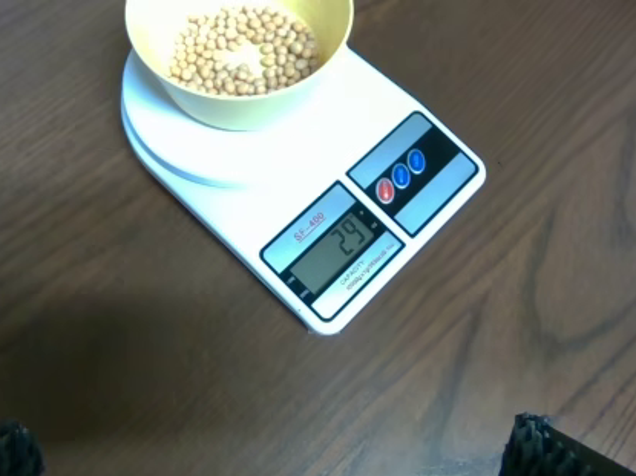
What horizontal-and-vertical displacement aligns the gripper with the pale yellow bowl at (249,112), in centimeters?
Answer: left 1.3cm, then up 3.5cm
What is the Euclidean distance from the gripper fingertips to the white scale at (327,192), in centimeters?
Answer: 21.5cm
Please estimate how far the pale yellow bowl lies ahead of the gripper tips along its pointing axis. Give it in centimeters.
Answer: 19.8cm
